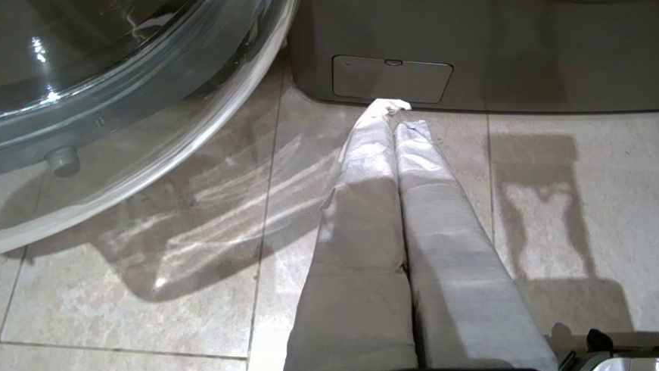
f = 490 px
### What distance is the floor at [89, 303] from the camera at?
680 millimetres.

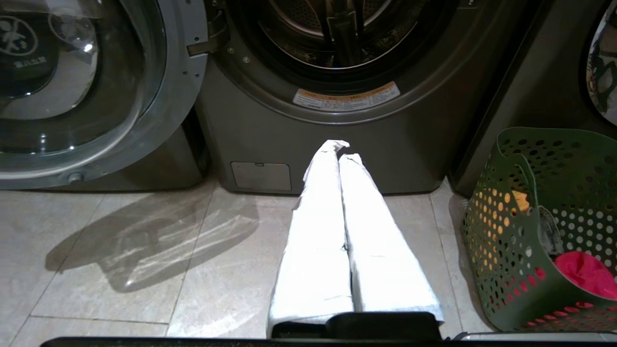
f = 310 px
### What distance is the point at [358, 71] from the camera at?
711 millimetres.

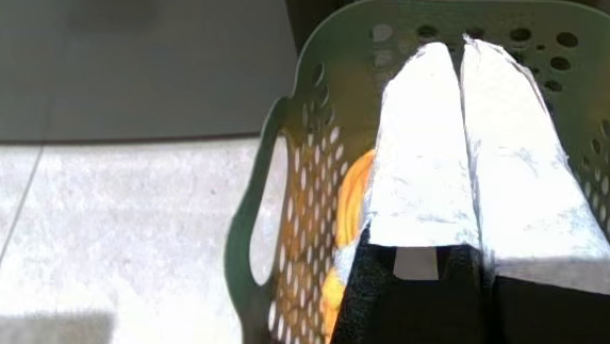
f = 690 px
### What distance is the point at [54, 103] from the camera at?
785 millimetres.

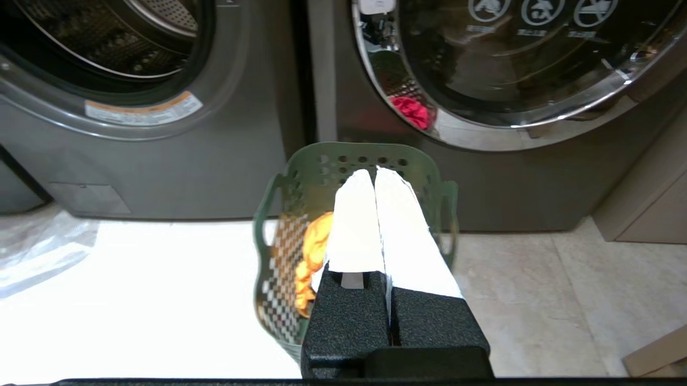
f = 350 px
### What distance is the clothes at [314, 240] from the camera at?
720 millimetres.

